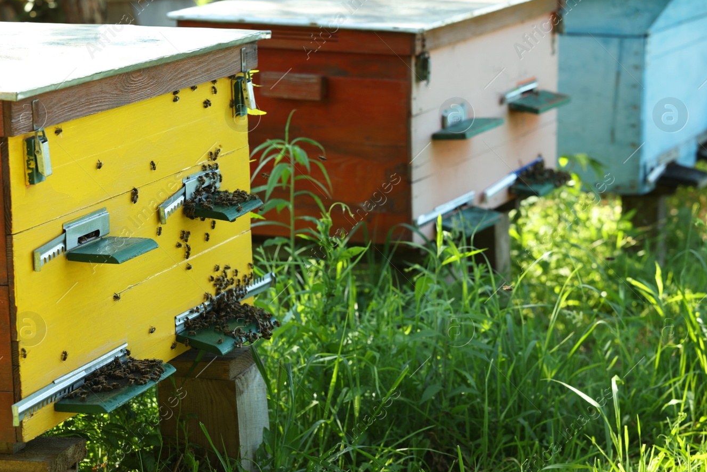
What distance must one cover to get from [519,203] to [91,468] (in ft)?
8.01

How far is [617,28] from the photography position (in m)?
4.69

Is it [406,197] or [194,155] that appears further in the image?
[406,197]

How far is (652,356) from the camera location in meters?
3.43

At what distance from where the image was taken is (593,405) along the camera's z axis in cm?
282

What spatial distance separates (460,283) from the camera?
3.63 meters

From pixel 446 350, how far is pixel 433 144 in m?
0.87

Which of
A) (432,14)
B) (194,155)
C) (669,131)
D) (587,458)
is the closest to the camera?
(194,155)

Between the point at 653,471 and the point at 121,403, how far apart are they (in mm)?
1507

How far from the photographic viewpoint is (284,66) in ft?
11.3

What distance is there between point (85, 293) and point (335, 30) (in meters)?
1.66

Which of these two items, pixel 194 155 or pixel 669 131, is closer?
pixel 194 155

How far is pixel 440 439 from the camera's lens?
301cm

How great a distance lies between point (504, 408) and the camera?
9.88ft

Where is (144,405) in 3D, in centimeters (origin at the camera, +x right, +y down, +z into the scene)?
(-62, 50, 269)

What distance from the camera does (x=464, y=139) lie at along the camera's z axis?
3.45 meters

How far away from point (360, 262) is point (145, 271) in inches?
66.3

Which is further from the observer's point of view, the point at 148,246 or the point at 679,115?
the point at 679,115

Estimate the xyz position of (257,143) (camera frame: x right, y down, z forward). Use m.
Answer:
(-0.38, -0.37, 3.58)

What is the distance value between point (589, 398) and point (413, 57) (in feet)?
4.38

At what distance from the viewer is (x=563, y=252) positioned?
3777 mm

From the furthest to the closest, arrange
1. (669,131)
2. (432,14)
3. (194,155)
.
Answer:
(669,131)
(432,14)
(194,155)

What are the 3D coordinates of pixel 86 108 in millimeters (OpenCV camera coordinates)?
(-565, -268, 1906)
